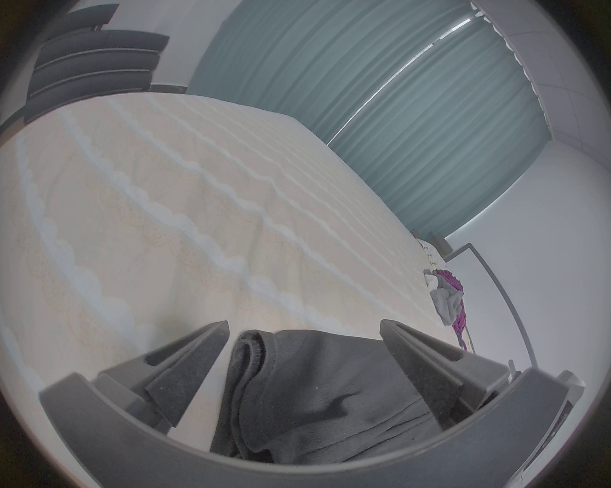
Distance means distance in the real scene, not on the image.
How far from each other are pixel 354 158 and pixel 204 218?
1.523 metres

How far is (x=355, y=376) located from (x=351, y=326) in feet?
0.188

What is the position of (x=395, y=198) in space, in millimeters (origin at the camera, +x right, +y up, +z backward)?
(896, 458, -1486)

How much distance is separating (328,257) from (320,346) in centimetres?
12.2

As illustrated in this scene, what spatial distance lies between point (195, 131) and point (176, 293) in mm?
252

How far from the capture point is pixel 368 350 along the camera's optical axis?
163 mm

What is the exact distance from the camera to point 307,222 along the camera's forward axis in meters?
0.243

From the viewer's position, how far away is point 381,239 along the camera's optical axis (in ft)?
1.534

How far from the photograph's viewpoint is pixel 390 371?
0.165 metres

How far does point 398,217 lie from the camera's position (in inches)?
62.45

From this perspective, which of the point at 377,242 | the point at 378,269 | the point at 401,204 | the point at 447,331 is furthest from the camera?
the point at 401,204

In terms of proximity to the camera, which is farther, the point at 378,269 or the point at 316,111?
the point at 316,111

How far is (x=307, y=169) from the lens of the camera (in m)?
0.398

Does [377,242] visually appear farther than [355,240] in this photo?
Yes

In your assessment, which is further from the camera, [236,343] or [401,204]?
[401,204]

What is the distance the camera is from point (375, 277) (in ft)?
0.963

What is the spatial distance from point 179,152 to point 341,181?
516 millimetres

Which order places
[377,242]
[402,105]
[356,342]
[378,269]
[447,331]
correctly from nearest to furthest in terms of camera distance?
1. [356,342]
2. [378,269]
3. [377,242]
4. [447,331]
5. [402,105]

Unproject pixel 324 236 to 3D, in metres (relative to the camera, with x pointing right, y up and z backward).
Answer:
(0.029, 0.011, -0.251)

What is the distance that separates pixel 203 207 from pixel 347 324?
197 mm

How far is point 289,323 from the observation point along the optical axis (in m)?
0.130

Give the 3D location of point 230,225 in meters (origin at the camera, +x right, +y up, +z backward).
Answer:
(-0.071, 0.018, -0.148)

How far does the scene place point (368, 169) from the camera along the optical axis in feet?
4.542
